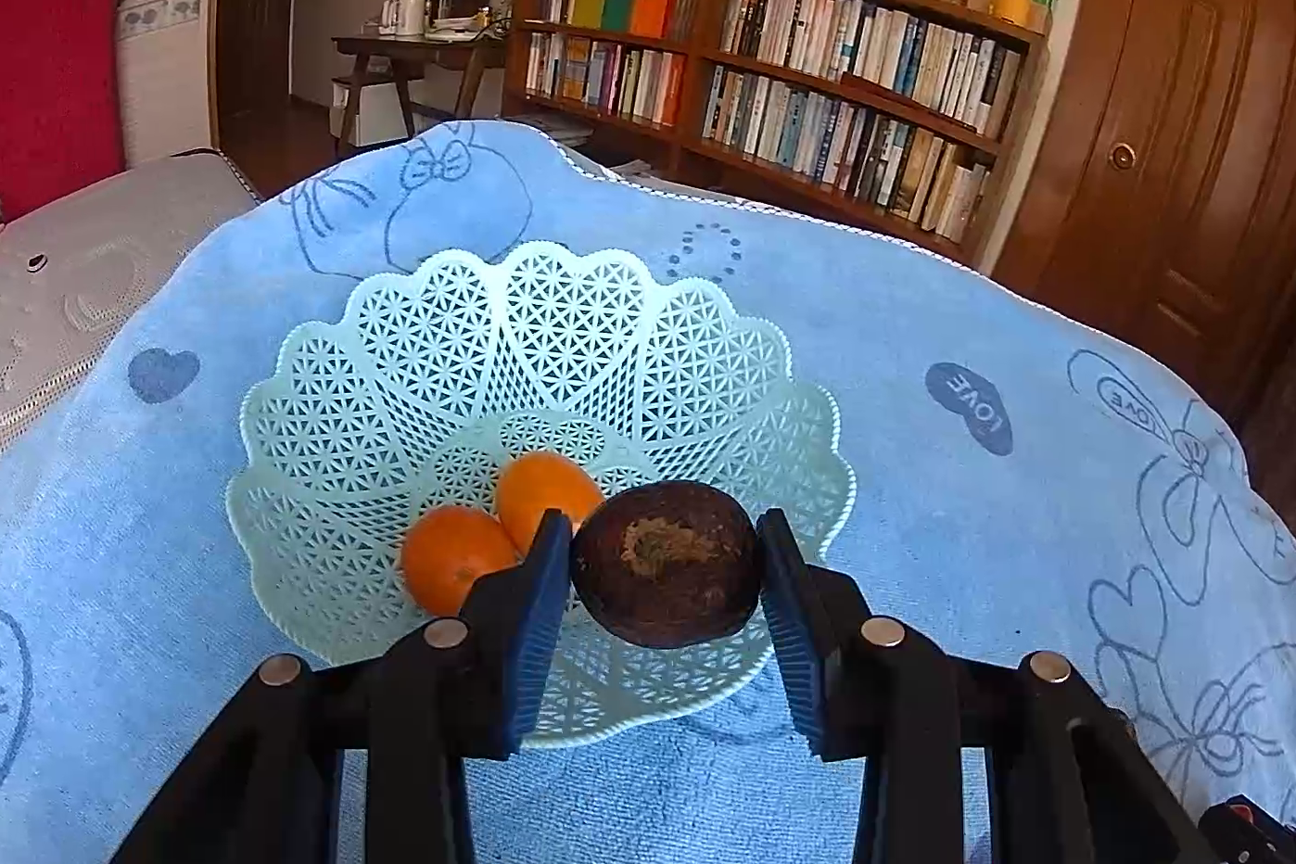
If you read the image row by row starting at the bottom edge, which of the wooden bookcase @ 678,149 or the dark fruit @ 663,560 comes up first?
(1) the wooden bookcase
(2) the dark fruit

2

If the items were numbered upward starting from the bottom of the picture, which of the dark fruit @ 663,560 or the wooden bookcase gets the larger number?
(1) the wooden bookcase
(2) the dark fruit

1

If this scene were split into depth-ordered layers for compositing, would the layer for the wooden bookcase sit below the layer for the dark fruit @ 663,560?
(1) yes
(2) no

1

